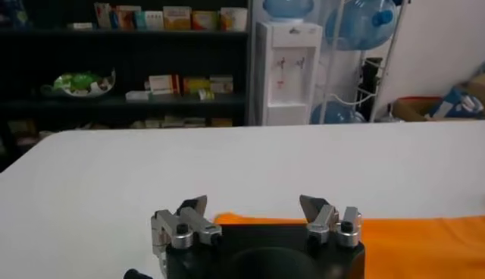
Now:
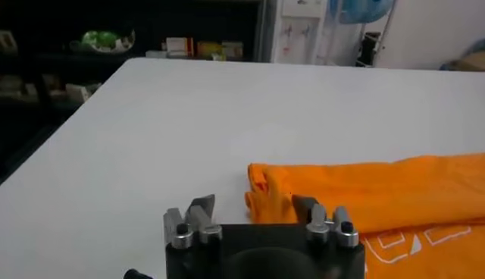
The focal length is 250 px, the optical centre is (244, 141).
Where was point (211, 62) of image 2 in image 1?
[167, 131]
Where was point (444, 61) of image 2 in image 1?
[453, 82]
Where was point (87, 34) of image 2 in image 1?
[60, 78]
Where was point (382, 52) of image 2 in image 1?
[386, 78]
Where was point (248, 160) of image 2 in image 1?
out of view
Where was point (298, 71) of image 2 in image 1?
[293, 139]
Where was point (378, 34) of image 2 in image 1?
[380, 59]
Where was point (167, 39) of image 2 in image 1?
[150, 77]
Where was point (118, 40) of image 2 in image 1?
[94, 83]
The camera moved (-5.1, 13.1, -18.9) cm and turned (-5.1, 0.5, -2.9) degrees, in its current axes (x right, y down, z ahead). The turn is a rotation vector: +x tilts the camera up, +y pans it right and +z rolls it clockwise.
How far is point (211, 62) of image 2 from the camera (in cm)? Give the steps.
Match in image 1: (167, 131)
Lens distortion: small
Without the rotation = (167, 131) rotated by (5.1, -0.5, 2.9) degrees = (165, 105)
Disparity in x = 165 − 211 = -46 px
Pixels from centre = 165 − 244 = -79 px
Depth = (focal length × move right − pixels from centre × move ahead) ÷ disparity = (250 × (-5.1) − (-79) × (-18.9)) ÷ (-46) = (-1275 − 1493.1) ÷ (-46) = -2768.1 ÷ (-46) = 60.2 cm
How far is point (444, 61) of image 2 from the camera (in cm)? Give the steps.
Match in image 1: (453, 82)
Lens distortion: small
Without the rotation = (453, 82) rotated by (5.1, -0.5, 2.9) degrees = (457, 69)
Disparity in x = 457 − 444 = 13 px
Pixels from centre = 457 − 244 = 213 px
Depth = (focal length × move right − pixels from centre × move ahead) ÷ disparity = (250 × (-5.1) − 213 × (-18.9)) ÷ 13 = (-1275 − (-4025.7)) ÷ 13 = 2750.7 ÷ 13 = 211.6 cm
